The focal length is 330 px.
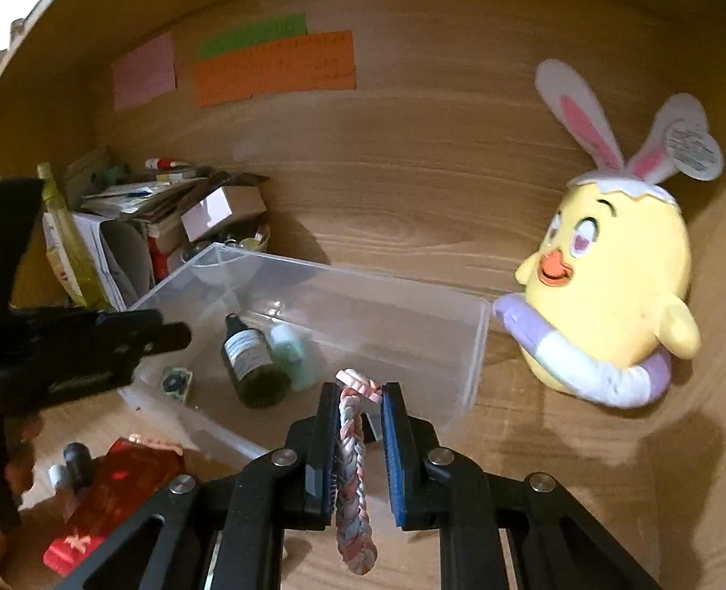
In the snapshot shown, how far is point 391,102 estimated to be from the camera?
276mm

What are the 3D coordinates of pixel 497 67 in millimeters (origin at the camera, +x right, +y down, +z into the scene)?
(120, -204, 224)

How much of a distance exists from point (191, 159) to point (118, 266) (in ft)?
0.56

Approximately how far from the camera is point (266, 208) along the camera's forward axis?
1.253ft

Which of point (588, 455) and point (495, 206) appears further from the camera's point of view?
point (495, 206)

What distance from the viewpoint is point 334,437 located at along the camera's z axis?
0.09 meters

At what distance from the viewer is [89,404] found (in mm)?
225

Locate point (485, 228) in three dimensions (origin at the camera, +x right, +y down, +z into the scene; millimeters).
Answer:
(126, -70, 319)

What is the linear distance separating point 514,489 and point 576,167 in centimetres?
30.0

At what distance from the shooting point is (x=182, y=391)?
9.15 inches

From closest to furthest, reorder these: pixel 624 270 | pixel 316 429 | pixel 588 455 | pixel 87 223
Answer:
pixel 316 429
pixel 624 270
pixel 588 455
pixel 87 223

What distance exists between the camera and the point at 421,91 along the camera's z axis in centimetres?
26.1

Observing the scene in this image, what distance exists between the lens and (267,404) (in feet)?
0.76

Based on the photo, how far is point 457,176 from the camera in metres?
0.30

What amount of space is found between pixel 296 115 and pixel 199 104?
13.9 cm

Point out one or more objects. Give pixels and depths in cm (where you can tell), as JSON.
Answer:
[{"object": "clear plastic bin", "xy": [475, 342]}, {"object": "dark green spray bottle", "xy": [250, 358], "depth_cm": 21.9}, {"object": "small green-printed packet", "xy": [176, 382], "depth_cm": 23.6}, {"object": "red packet", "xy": [106, 503], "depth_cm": 12.8}]

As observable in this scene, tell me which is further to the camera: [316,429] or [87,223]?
[87,223]

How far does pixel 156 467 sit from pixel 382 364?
7.70 inches
